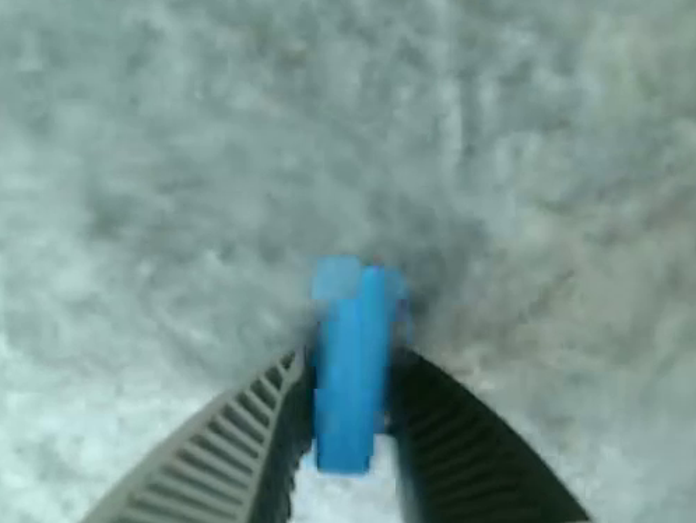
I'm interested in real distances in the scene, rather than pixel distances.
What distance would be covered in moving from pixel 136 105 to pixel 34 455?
0.071 metres

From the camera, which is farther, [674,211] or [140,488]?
[674,211]

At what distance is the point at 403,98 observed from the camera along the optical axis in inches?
3.88

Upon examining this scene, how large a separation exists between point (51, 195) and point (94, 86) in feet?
0.064

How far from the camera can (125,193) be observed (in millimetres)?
104

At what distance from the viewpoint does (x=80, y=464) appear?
125 millimetres

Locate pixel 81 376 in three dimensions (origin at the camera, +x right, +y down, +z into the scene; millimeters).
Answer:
(-48, 21, 117)

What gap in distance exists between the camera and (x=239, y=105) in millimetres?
99

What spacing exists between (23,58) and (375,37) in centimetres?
5.2

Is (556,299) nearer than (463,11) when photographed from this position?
No

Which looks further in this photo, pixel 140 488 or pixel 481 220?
pixel 481 220

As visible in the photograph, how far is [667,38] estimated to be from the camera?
0.097m

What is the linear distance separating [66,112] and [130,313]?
0.034 meters

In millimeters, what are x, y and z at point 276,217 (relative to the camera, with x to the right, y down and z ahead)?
(-12, -7, 106)

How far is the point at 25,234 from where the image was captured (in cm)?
10.6

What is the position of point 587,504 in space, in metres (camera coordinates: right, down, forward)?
(0.053, 0.054, 0.139)

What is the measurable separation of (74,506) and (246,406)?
53 millimetres

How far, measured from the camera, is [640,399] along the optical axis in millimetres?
125

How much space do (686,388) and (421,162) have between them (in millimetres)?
73

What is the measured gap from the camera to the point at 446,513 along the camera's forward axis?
0.083 m

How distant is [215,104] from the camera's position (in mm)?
99
